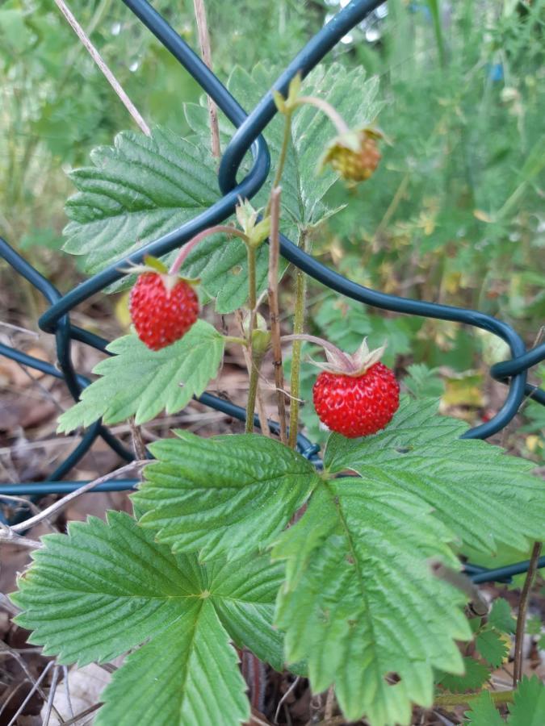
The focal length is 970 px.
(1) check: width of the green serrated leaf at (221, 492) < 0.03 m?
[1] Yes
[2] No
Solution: 1
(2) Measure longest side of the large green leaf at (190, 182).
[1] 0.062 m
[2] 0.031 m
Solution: 1
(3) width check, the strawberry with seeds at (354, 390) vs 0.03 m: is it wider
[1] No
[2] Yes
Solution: 1
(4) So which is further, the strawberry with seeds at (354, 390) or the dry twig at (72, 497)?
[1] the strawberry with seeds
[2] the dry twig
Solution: 2
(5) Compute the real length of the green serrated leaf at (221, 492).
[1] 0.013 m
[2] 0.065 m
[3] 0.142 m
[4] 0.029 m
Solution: 4
